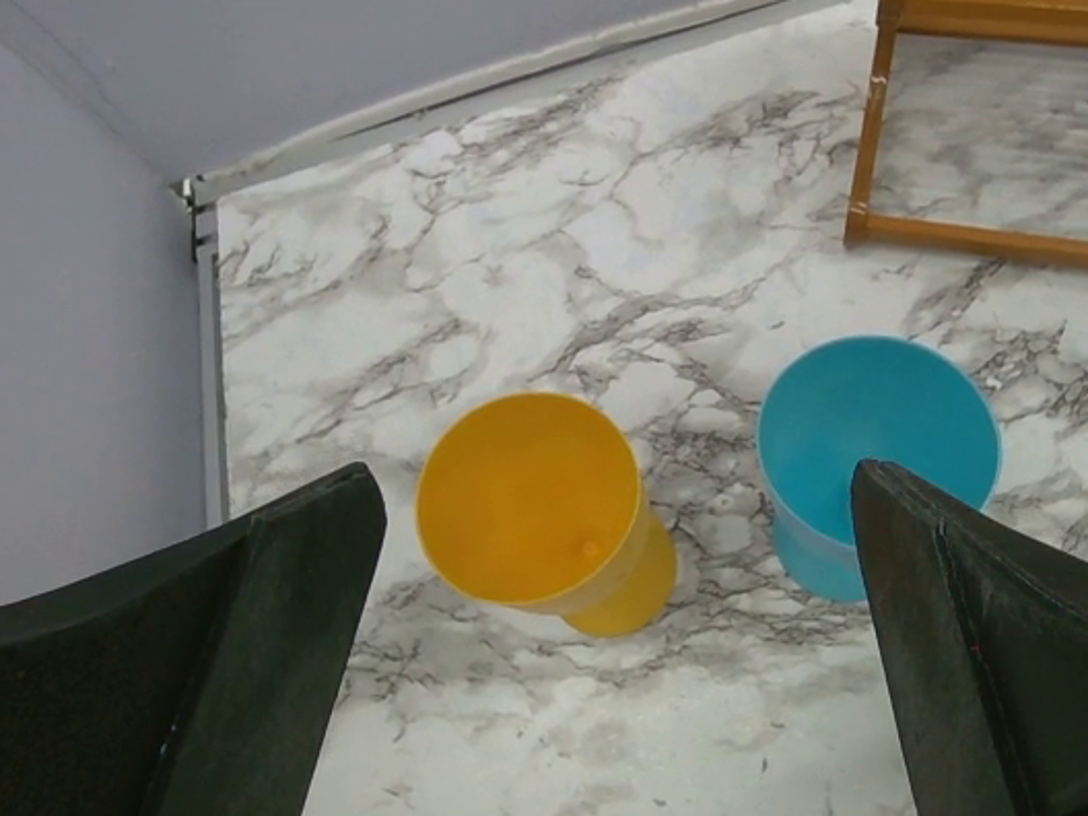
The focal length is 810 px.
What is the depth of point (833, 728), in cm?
40.3
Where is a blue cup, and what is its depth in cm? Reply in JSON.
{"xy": [860, 398], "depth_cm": 32.4}
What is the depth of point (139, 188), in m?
0.585
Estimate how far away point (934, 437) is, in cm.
31.3
